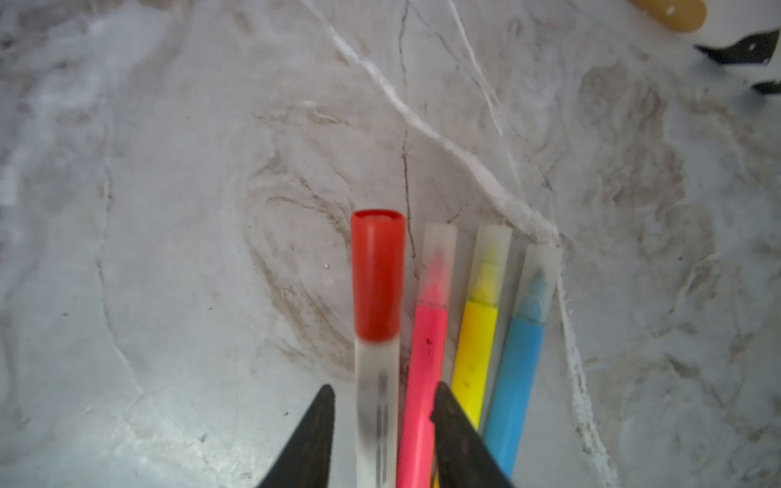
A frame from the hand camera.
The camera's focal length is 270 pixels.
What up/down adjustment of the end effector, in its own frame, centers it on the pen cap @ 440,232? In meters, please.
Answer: 0.031 up
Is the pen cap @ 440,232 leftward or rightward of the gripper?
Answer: right
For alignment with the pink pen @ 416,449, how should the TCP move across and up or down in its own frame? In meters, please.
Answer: 0.015 right, then 0.043 down
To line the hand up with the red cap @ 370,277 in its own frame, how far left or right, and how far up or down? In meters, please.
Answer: 0.004 left, then 0.034 up
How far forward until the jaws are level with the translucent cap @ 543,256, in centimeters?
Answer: 5.7
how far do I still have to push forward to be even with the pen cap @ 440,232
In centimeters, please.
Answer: 5.8
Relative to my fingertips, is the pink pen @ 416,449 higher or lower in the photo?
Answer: lower
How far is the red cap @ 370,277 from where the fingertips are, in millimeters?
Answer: 39
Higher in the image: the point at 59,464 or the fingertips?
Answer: the fingertips
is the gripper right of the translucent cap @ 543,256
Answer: no
